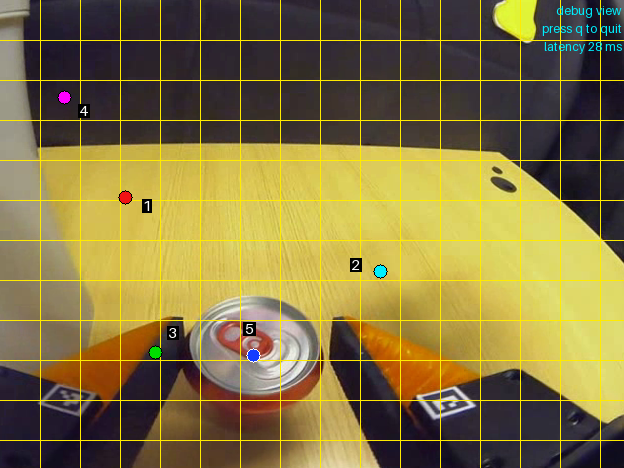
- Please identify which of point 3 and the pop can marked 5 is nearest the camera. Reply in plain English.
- Point 3 is in front.
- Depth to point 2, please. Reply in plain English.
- Around 34.7 cm.
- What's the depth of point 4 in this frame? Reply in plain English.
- 32.2 cm or so.
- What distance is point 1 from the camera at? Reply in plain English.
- Maybe 35.6 cm.
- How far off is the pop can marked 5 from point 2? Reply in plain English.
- Straight line: 23.5 cm.
